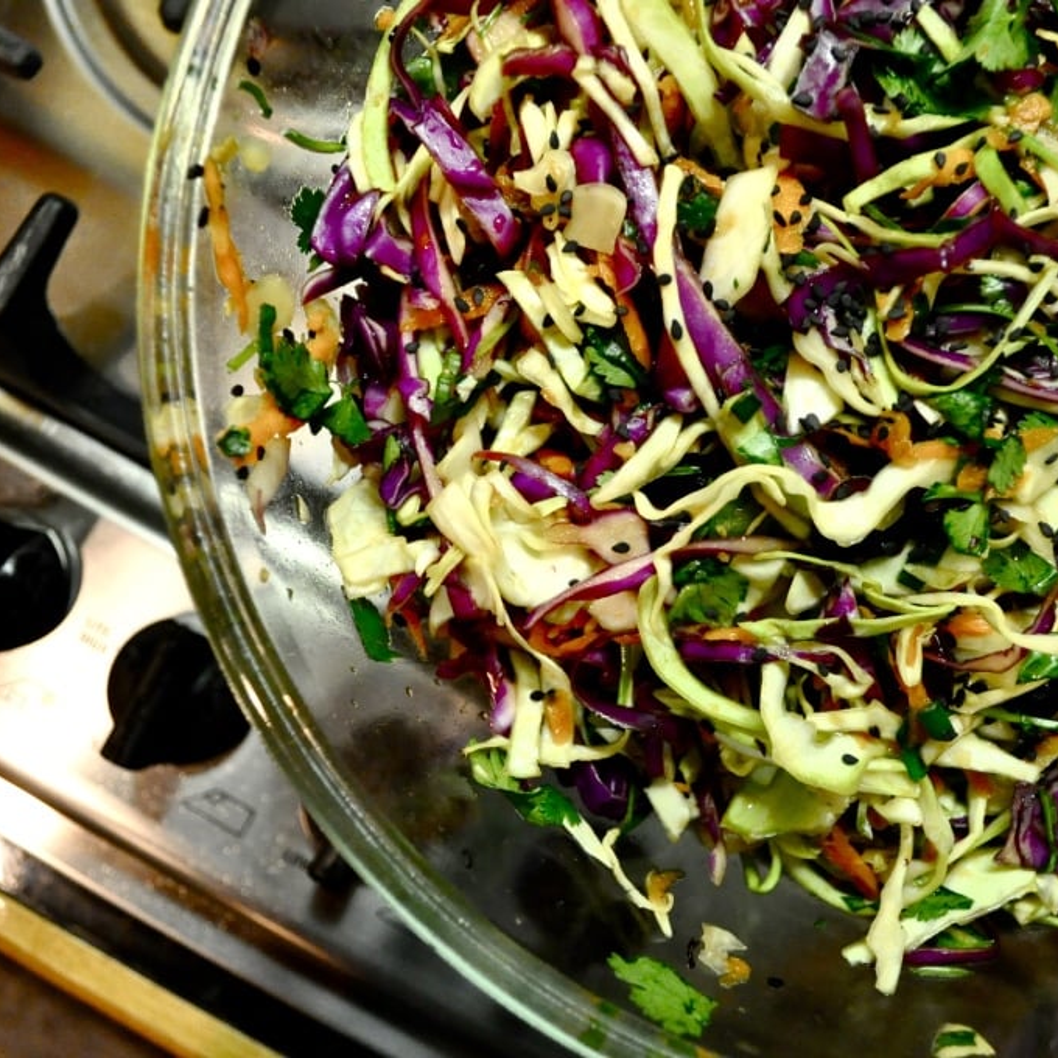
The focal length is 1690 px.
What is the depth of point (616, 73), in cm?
31.3
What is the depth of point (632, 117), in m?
0.319
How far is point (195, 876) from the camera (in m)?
0.383
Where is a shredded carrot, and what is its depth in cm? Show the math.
Location: (224, 237)
Edge pixels: (215, 148), (243, 333)
Size in pixels = sqrt((243 - 215)^2 + (333 - 148)^2) = 187 px
Physical size: about 3.8 cm
Distance = focal length * physical size / size in pixels = 1690 * 3.8 / 187 = 34.3 cm
